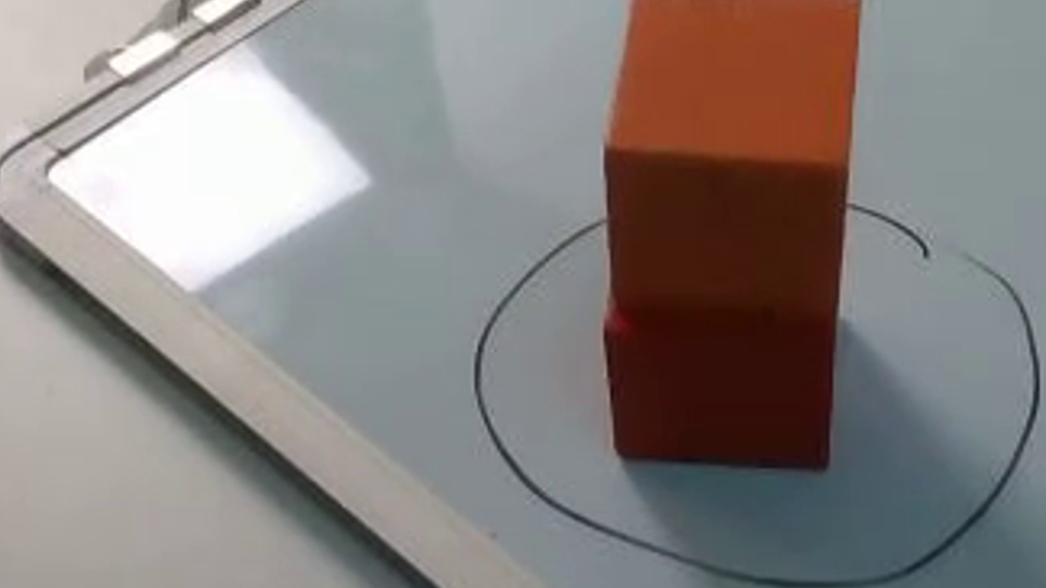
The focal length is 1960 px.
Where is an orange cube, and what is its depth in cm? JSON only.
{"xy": [728, 153], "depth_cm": 38.5}
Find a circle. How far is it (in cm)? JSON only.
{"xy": [934, 408], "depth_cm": 46.7}
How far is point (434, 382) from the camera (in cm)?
47.7
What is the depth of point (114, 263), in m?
0.51
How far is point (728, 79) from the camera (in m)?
0.40
